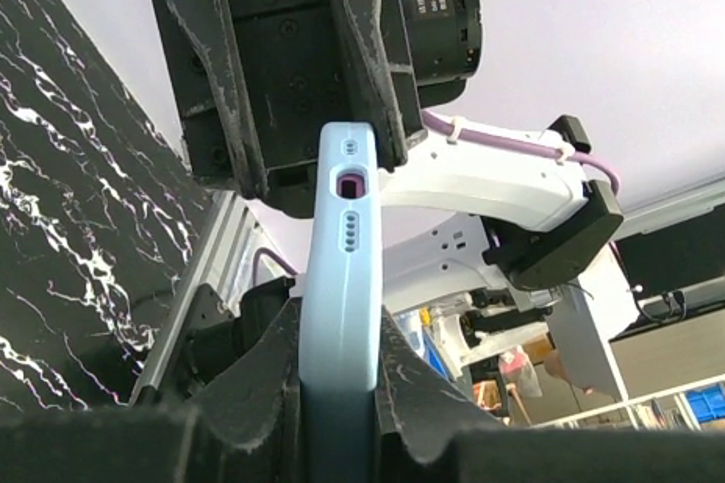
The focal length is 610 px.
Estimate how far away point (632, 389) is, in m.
4.091
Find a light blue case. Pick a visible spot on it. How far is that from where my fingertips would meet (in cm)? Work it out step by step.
Where the fingertips would meet: pixel (342, 314), depth ≈ 14.9 cm
Light blue case: pixel (342, 291), depth ≈ 9.7 cm
Forward = object depth - fingertip depth = 9.7 - 14.9 = -5.2 cm
Right of the fingertips ≈ 0.1 cm
Down from the fingertips ≈ -1.0 cm
Total distance = sqrt(forward^2 + right^2 + down^2) = sqrt((-5.2)^2 + 0.1^2 + (-1.0)^2) = 5.3 cm
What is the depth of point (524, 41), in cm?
75.3
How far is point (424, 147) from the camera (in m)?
0.377
